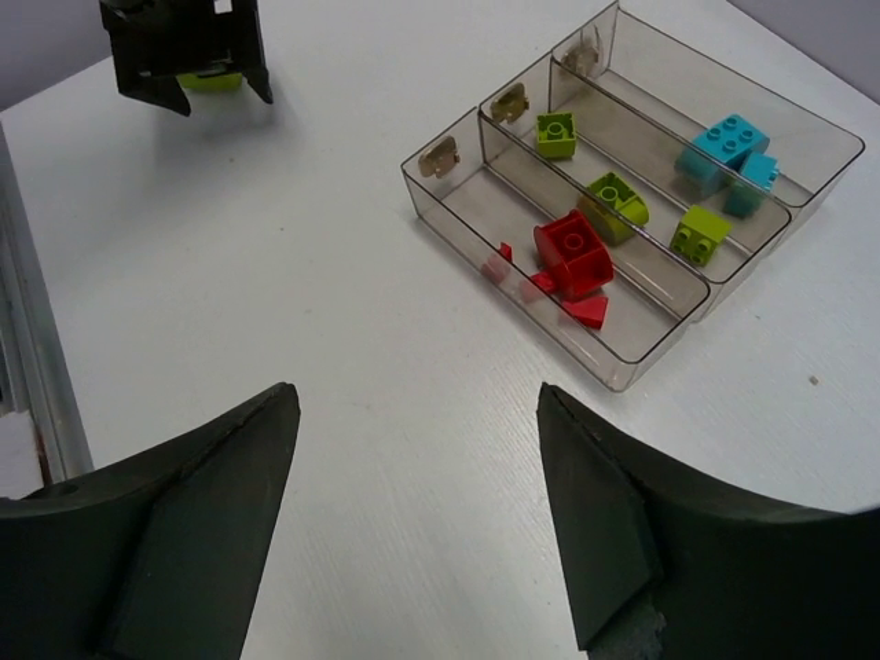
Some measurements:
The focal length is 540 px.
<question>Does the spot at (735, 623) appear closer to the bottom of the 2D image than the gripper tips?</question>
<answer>yes</answer>
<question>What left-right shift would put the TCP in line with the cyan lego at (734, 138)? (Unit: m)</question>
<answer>right by 0.227 metres</answer>
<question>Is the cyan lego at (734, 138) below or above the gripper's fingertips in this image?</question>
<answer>above</answer>
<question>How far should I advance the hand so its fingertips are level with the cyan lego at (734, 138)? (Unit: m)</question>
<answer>roughly 0.292 metres</answer>
